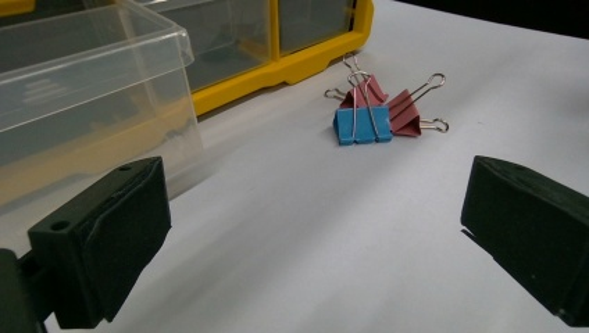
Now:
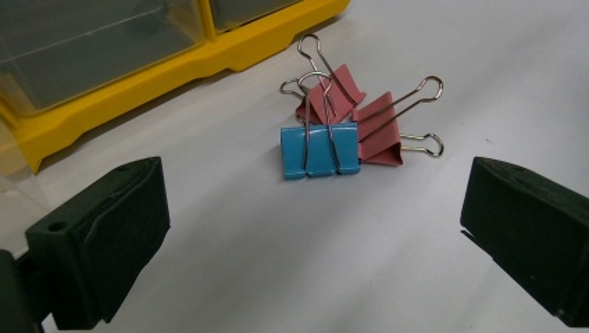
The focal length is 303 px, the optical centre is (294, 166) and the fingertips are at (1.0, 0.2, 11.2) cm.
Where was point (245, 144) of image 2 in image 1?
[306, 127]
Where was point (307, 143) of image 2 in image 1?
[354, 120]
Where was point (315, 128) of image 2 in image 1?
[360, 108]
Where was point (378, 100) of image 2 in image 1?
[399, 95]
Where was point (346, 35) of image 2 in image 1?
[368, 61]
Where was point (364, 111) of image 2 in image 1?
[390, 103]
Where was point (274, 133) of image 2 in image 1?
[325, 121]
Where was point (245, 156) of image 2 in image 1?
[307, 133]
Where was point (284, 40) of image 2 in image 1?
[322, 64]
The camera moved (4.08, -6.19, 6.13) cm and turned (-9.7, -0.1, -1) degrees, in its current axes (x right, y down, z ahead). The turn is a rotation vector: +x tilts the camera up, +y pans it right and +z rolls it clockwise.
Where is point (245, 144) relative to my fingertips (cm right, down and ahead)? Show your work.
Match in image 1: (306, 127)
Lens distortion: small
With the camera's turn undone = (306, 127) rotated by (9.7, 0.1, 1) degrees = (308, 73)
Parallax in y = 73 - 144 = -71 px
Pixels from centre = 73 - 166 = -93 px
Depth = (focal length * move down - pixels from centre * move ahead) / parallax = (303 * (-6.19) - (-93) * 6.13) / (-71) = (-1875.57 - (-570.09)) / (-71) = -1305.48 / (-71) = 18.4 cm
Right of the camera = (x - centre x) * depth / focal length = (245 - 294) * 18.4 / 303 = -3.0 cm
Down from the camera = (y - centre y) * depth / focal length = (144 - 166) * 18.4 / 303 = -1.3 cm
From the fingertips = (right, down, depth) - fingertips = (-3.0, -1.3, 18.4) - (1.0, 0.2, 11.2) = (-4.0, -1.5, 7.2) cm
Between the fingers? no
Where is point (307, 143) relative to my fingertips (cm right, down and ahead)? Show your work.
Match in image 1: (354, 120)
Lens distortion: small
With the camera's turn undone = (354, 120) rotated by (9.7, 0.1, 1) degrees = (358, 67)
Parallax in y = 67 - 143 = -76 px
Pixels from centre = 67 - 166 = -99 px
Depth = (focal length * move down - pixels from centre * move ahead) / parallax = (303 * (-6.19) - (-99) * 6.13) / (-76) = (-1875.57 - (-606.87)) / (-76) = -1268.7 / (-76) = 16.7 cm
Right of the camera = (x - centre x) * depth / focal length = (307 - 294) * 16.7 / 303 = 0.7 cm
Down from the camera = (y - centre y) * depth / focal length = (143 - 166) * 16.7 / 303 = -1.3 cm
From the fingertips = (right, down, depth) - fingertips = (0.7, -1.3, 16.7) - (1.0, 0.2, 11.2) = (-0.3, -1.5, 5.5) cm
Between the fingers? no
